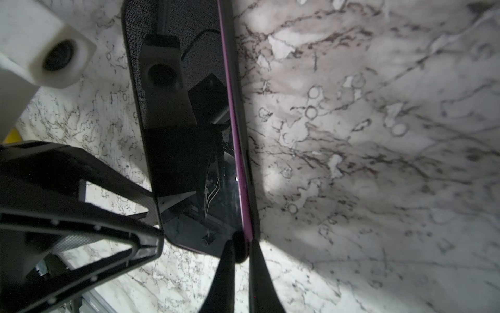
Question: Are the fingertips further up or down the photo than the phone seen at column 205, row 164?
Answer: down

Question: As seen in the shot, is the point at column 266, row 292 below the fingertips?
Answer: yes

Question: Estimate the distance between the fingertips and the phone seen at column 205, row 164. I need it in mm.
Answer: approx. 48 millimetres

